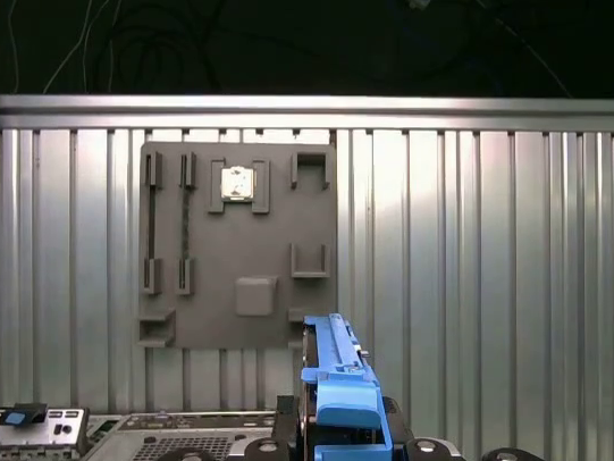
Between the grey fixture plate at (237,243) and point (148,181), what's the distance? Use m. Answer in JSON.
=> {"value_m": 0.110}
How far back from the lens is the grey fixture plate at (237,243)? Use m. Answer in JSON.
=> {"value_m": 0.473}
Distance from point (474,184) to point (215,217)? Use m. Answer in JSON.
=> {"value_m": 0.285}
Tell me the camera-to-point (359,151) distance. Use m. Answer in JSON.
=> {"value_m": 0.489}
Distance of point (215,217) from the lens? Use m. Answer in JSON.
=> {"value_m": 0.473}
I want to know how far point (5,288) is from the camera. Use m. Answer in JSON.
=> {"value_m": 0.475}
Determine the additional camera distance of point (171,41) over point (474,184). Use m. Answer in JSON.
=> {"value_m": 0.831}
